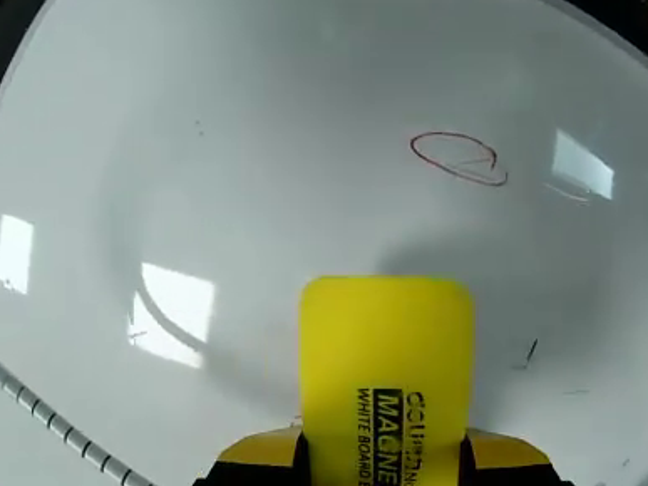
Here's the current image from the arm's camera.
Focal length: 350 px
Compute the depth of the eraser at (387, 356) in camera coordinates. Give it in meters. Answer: Close to 0.085 meters.
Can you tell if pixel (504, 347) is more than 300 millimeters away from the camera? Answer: No.
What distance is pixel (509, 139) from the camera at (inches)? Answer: Looks like 6.5 inches.
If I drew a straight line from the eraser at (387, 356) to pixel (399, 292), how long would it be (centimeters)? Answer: My estimate is 1.7 centimeters.
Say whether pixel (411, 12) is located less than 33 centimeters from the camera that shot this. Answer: Yes.
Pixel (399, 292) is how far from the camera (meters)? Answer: That's 0.088 meters.
